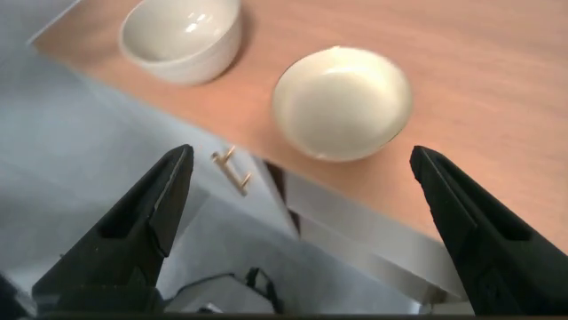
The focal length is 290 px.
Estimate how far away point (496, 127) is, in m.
0.27
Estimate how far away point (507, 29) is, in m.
0.32
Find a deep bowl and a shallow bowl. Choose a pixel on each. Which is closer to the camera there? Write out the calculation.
Deep bowl: at (182, 37), depth ≈ 38.8 cm
Shallow bowl: at (342, 101), depth ≈ 29.9 cm
Depths: 29.9 < 38.8
Closer to the camera: shallow bowl
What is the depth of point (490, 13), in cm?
33.8
